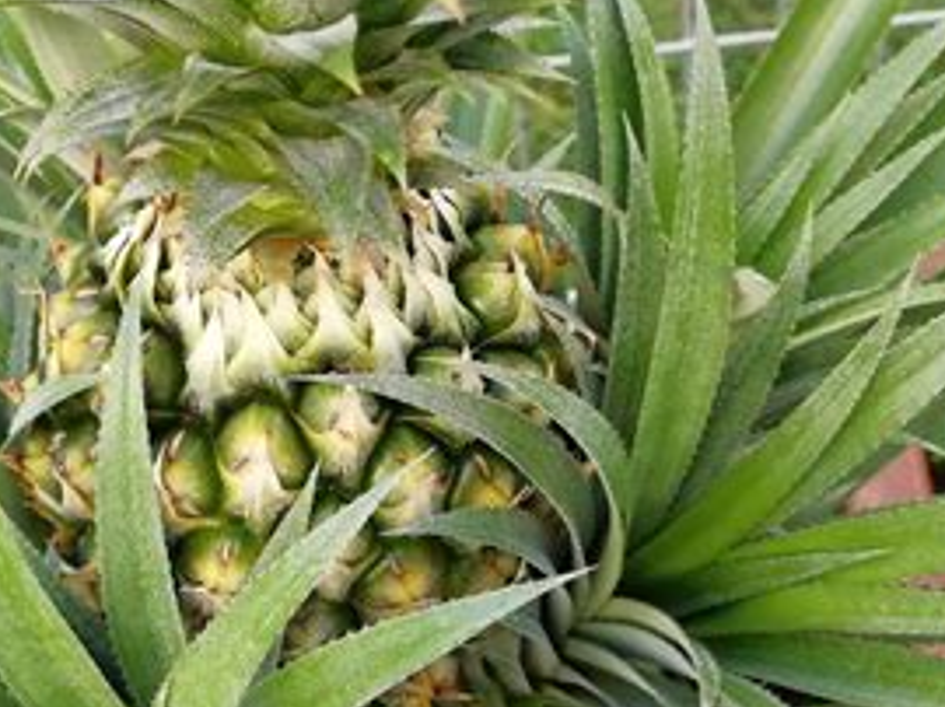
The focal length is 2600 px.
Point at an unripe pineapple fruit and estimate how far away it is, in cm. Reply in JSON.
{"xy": [295, 400], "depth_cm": 49.6}
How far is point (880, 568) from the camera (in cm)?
47.8
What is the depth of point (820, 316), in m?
0.54
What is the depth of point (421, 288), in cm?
49.7
